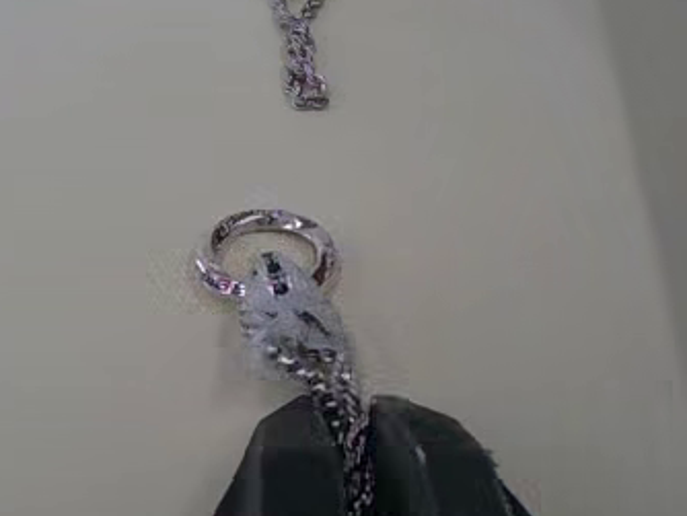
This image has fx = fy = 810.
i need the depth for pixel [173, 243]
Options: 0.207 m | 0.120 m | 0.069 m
0.120 m
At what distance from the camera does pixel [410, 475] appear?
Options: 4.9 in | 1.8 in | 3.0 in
3.0 in
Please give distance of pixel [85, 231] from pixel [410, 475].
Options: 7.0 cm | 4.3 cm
7.0 cm
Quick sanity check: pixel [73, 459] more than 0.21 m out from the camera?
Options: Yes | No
No
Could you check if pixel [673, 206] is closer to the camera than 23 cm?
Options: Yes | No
Yes
